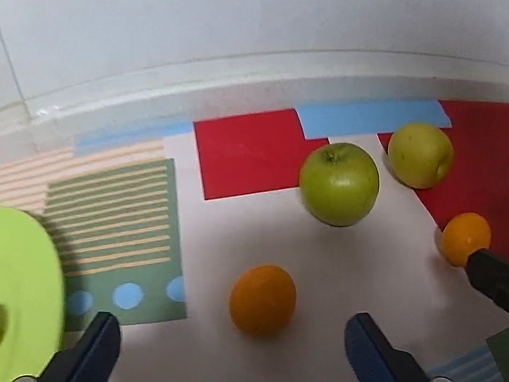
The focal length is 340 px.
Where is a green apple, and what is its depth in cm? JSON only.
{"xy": [336, 177], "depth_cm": 18.3}
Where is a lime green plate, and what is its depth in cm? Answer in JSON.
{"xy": [0, 260], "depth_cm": 19.1}
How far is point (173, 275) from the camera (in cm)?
19.2
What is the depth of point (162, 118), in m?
0.273
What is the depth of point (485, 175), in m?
0.231
